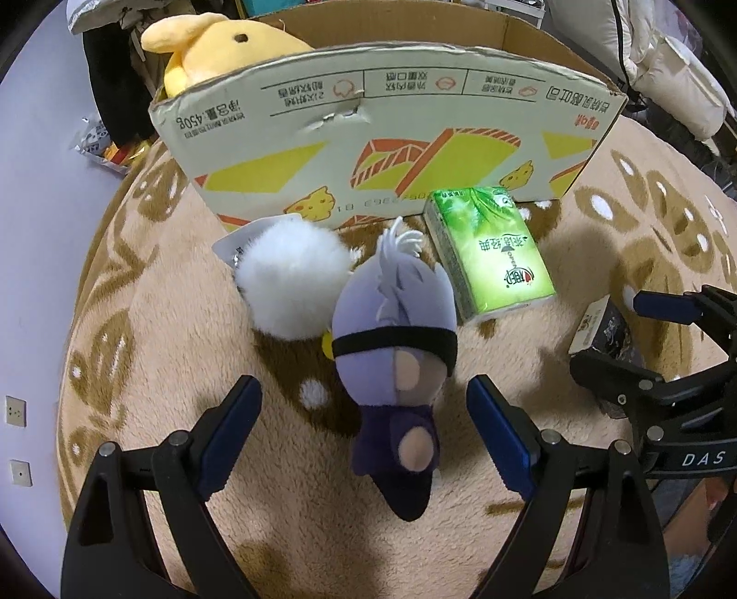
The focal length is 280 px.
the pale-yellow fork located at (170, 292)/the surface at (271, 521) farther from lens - not in this picture
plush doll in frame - yes
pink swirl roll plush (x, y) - not in the image
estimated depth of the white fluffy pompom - 12 cm
